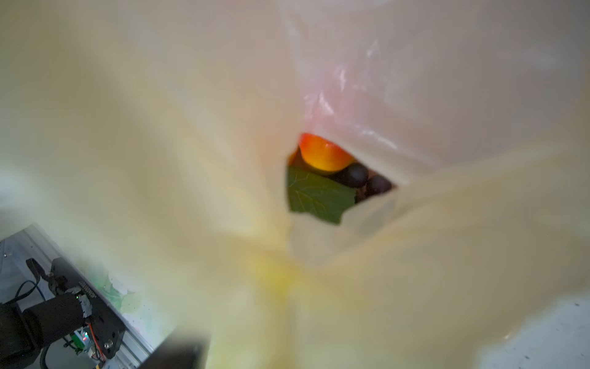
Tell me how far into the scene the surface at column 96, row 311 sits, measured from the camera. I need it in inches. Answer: Depth: 13.9 inches.
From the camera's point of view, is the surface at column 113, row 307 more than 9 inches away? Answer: Yes.
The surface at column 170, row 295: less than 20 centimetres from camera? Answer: No.
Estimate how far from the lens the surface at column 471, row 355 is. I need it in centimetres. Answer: Looks like 17.7 centimetres.
